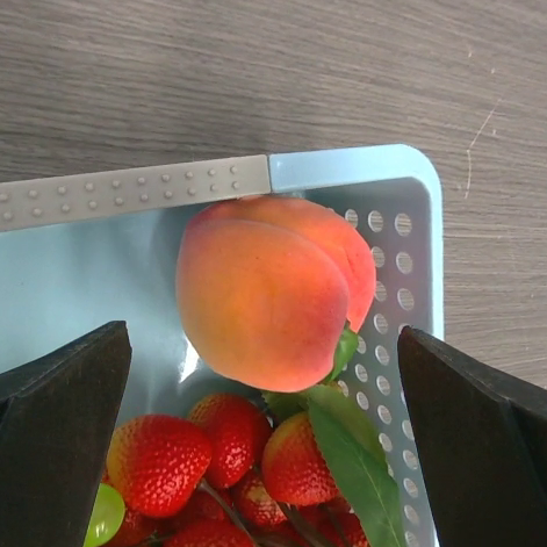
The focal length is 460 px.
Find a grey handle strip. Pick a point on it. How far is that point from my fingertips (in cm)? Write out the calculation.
Where the fingertips would meet: at (263, 332), depth ≈ 14.9 cm
Grey handle strip: at (107, 192), depth ≈ 11.3 cm
Forward = object depth − fingertip depth = 11.3 − 14.9 = -3.6 cm
Right of the fingertips ≈ -3.8 cm
Down from the fingertips ≈ -3.9 cm
Straight-line distance = √(forward² + right² + down²) = √((-3.6)² + (-3.8)² + (-3.9)²) = 6.5 cm
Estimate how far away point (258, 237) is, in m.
0.15
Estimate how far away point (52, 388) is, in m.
0.10
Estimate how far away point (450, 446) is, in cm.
10.7
